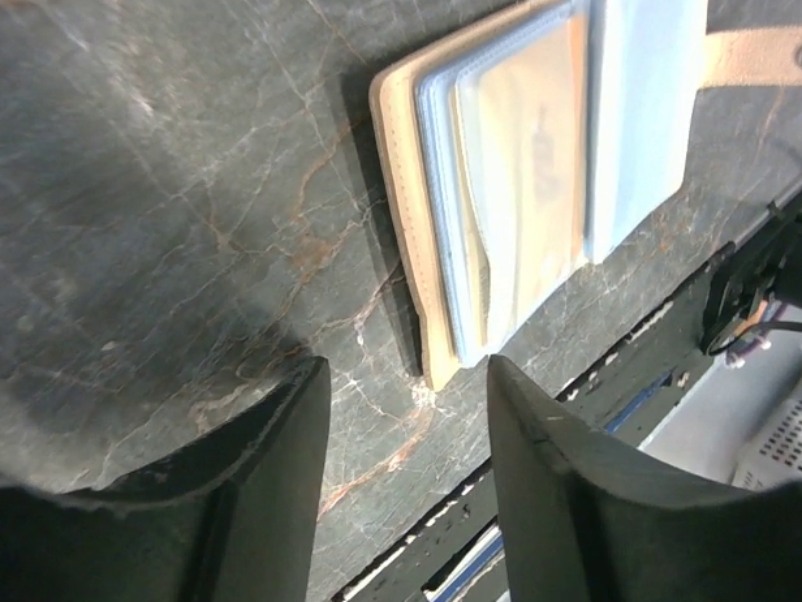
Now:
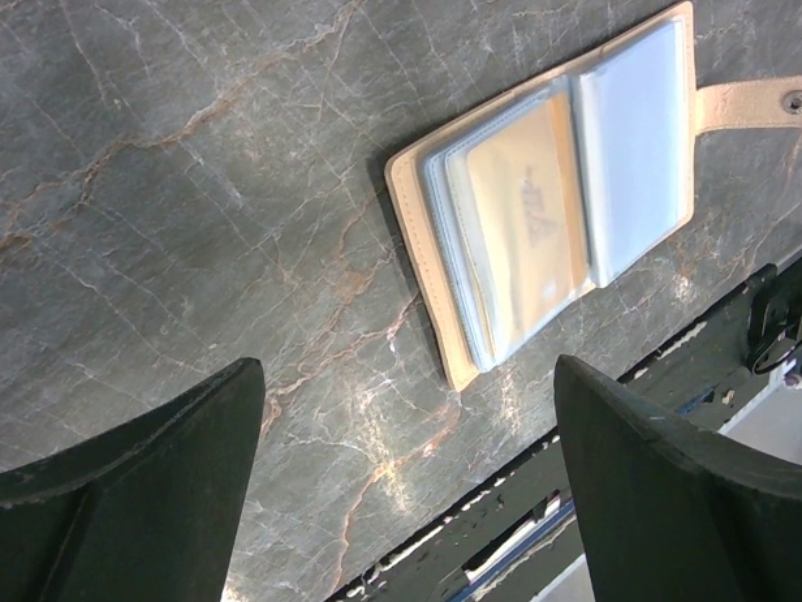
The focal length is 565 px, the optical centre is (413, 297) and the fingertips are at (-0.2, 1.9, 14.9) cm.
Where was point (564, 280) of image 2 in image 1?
[561, 254]
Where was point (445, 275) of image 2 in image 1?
[435, 244]
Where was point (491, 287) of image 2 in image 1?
[490, 260]
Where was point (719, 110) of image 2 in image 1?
[723, 62]
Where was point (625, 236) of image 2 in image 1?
[627, 203]
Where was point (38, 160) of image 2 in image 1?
out of view
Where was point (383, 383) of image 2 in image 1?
[346, 386]
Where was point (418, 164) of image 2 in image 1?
[414, 88]
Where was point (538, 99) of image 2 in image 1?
[559, 17]
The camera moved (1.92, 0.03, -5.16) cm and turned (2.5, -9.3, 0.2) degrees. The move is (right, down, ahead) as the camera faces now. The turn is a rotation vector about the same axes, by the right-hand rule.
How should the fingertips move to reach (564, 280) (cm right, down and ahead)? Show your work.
In image 1: (561, 254)
Lens distortion: small
Corrected for the turn = (561, 254) rotated by (-2.5, 9.3, -0.2) degrees = (664, 276)
Disparity in x = 664 − 564 = 100 px
Pixels from centre = 664 − 413 = 251 px
Depth = (focal length × move right − pixels from centre × move ahead) / disparity = (565 × 1.92 − 251 × (-5.16)) / 100 = (1084.8 − (-1295.16)) / 100 = 2379.96 / 100 = 23.8 cm
Right of the camera = (x − centre x) × depth / focal length = (564 − 413) × 23.8 / 565 = 6.4 cm
Down from the camera = (y − centre y) × depth / focal length = (280 − 297) × 23.8 / 565 = -0.7 cm
Offset = (right, down, depth) − fingertips = (6.4, -0.7, 23.8) − (-0.2, 1.9, 14.9) = (6.6, -2.6, 8.9) cm
Between the fingers? no
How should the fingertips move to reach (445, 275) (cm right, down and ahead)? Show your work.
In image 1: (435, 244)
Lens distortion: small
Corrected for the turn = (435, 244) rotated by (-2.5, 9.3, -0.2) degrees = (528, 268)
Disparity in x = 528 − 445 = 83 px
Pixels from centre = 528 − 413 = 115 px
Depth = (focal length × move right − pixels from centre × move ahead) / disparity = (565 × 1.92 − 115 × (-5.16)) / 83 = (1084.8 − (-593.4)) / 83 = 1678.2 / 83 = 20.2 cm
Right of the camera = (x − centre x) × depth / focal length = (445 − 413) × 20.2 / 565 = 1.1 cm
Down from the camera = (y − centre y) × depth / focal length = (275 − 297) × 20.2 / 565 = -0.8 cm
Offset = (right, down, depth) − fingertips = (1.1, -0.8, 20.2) − (-0.2, 1.9, 14.9) = (1.3, -2.7, 5.3) cm
Between the fingers? no
